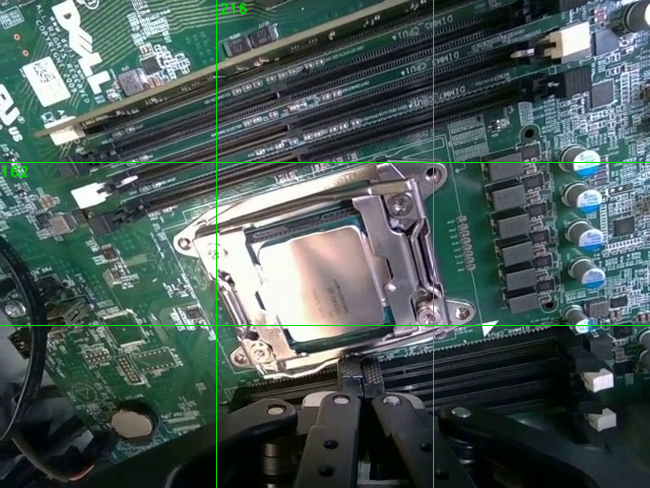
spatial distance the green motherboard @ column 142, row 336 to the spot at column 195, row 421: 5.3 centimetres
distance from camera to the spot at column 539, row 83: 10.9 centimetres
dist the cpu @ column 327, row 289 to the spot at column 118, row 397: 12.4 centimetres
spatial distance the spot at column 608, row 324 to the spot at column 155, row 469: 16.3 centimetres
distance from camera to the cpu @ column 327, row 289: 14.7 centimetres
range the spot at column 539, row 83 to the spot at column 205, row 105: 10.0 centimetres
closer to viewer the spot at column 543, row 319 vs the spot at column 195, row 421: the spot at column 543, row 319
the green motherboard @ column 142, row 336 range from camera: 17.5 centimetres
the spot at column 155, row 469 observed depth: 7.6 centimetres
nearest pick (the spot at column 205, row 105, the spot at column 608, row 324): the spot at column 205, row 105
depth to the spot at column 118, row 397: 19.2 centimetres
